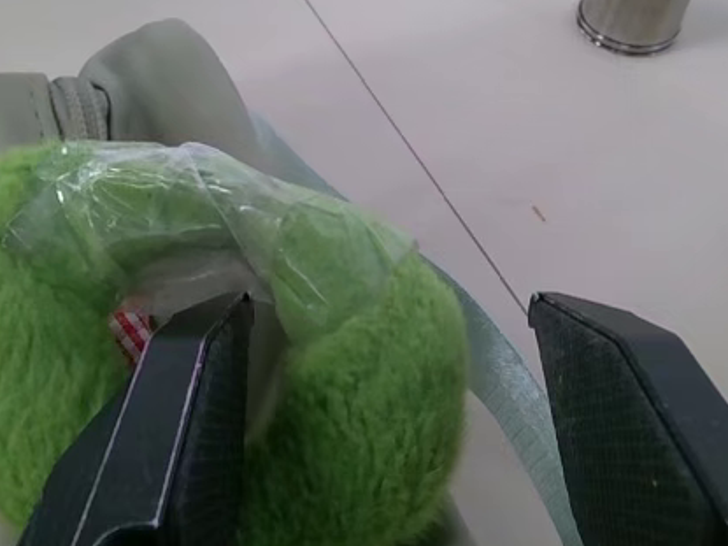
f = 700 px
Operator: dist the spot at column 572, row 429 to the green plush keychain at column 358, row 401?
[a] 1.1 inches
[b] 0.3 inches
[c] 0.2 inches
[d] 0.6 inches
Robot: [a]
Operator: How far from the camera would you say the spot at column 253, row 193 is?
[a] 4.0 inches
[b] 1.0 inches
[c] 0.5 inches
[d] 2.0 inches
Robot: [a]
Operator: I'm wondering how far the spot at column 344, row 545 is from the spot at column 307, row 320.
[a] 1.2 inches
[b] 2.0 inches
Robot: [a]
Operator: At what distance from the camera does the green plush keychain at column 358, row 401 appear?
[a] 2.2 inches
[b] 3.5 inches
Robot: [b]
Operator: From the camera's point of view, which is nearer: the spot at column 506, row 265 or the spot at column 307, row 320?
[a] the spot at column 506, row 265
[b] the spot at column 307, row 320
Robot: [b]
